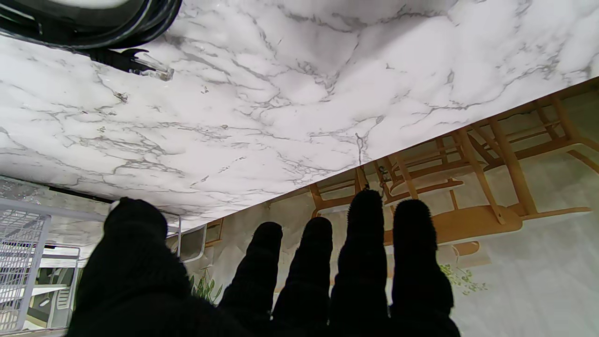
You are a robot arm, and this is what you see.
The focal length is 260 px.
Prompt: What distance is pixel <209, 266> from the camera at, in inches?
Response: Its depth is about 31.9 in.

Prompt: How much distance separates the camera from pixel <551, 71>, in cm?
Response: About 23.0 cm.

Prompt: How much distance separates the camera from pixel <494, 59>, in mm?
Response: 209 mm, roughly.

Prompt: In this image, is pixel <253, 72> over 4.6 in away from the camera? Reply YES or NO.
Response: YES.

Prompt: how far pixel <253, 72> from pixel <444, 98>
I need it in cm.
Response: Estimated: 18.8 cm.

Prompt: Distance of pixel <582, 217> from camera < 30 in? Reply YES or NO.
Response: YES.

